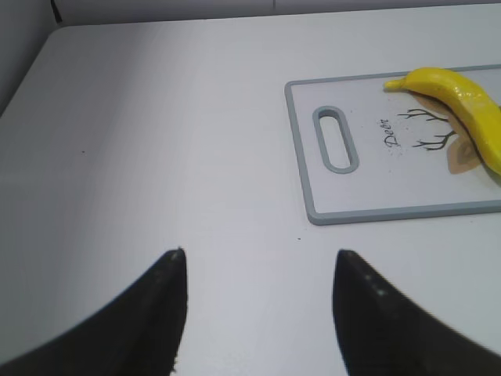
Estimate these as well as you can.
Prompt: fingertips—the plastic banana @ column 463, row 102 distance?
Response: 42.5 centimeters

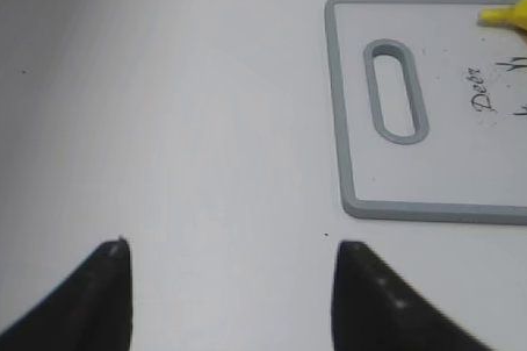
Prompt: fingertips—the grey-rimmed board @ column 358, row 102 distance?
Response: 34.6 centimeters

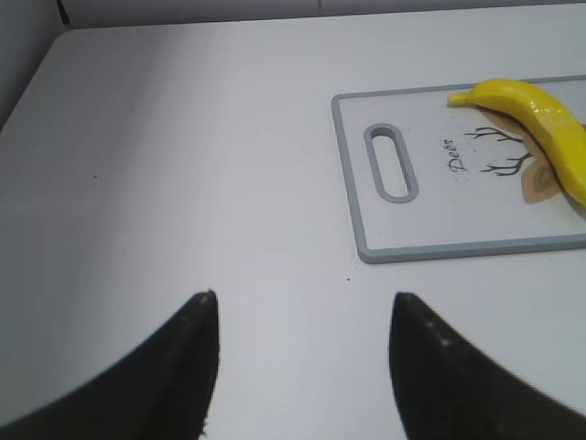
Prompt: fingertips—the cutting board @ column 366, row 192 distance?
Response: 32.4 centimeters

